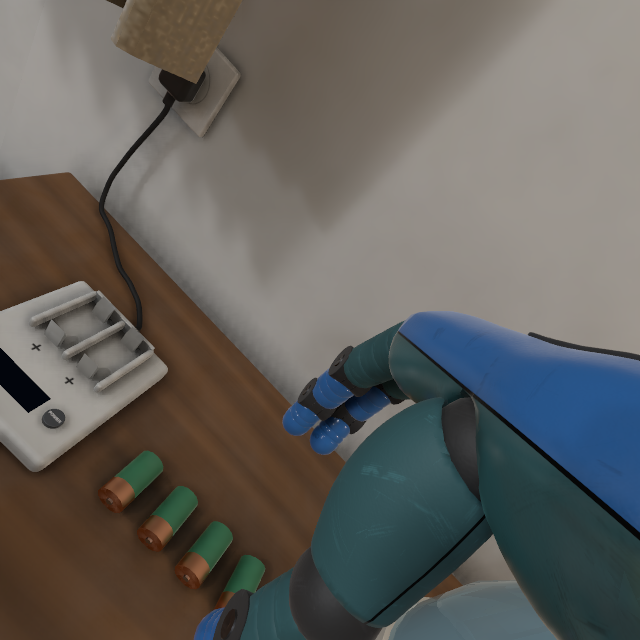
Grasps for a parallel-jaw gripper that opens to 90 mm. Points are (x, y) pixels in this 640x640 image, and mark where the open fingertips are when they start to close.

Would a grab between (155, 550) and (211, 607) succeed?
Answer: No

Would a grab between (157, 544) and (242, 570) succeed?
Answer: No

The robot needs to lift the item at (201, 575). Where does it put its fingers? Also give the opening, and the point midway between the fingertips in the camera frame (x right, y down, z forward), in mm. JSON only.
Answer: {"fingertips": [[181, 535], [218, 575]], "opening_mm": 48, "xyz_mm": [-105, 207, 368]}

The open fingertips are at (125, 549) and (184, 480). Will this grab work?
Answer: Yes

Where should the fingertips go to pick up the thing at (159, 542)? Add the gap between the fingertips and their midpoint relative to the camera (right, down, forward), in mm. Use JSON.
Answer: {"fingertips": [[146, 499], [183, 539]], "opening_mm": 48, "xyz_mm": [-135, 174, 366]}

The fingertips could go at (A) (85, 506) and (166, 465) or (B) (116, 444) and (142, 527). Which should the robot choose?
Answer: A

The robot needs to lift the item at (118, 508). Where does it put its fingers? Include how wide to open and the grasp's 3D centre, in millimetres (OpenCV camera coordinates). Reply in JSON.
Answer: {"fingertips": [[109, 463], [147, 503]], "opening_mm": 47, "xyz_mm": [-166, 142, 363]}

